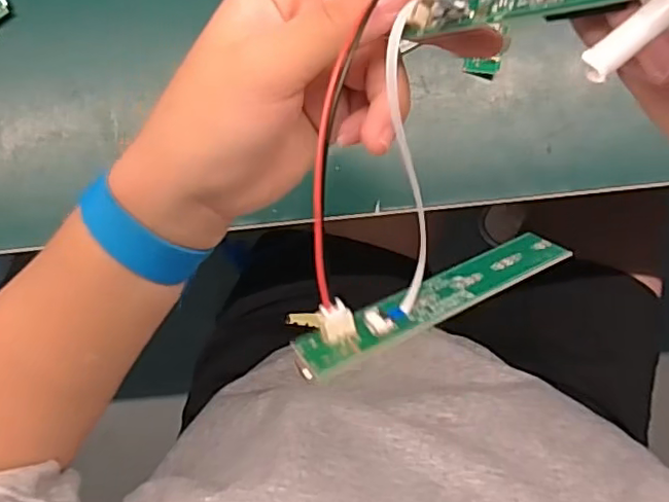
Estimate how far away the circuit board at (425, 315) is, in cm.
17.0
